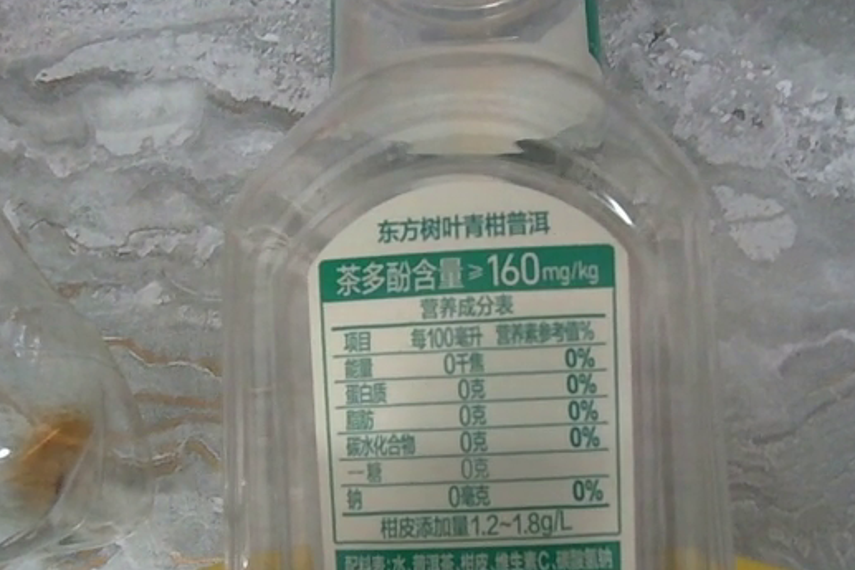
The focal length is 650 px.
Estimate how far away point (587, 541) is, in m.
0.072
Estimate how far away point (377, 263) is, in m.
0.075
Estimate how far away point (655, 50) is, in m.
0.126
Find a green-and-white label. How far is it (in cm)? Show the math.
Pixel: (470, 321)
Opposite edges: (320, 461), (632, 453)
Size in the image = sqrt((632 - 320)^2 + (461 - 453)^2) = 312 px
Actual size: about 3.6 cm
Distance from the camera = focal length * actual size / size in the image = 650 * 3.6 / 312 = 7.5 cm
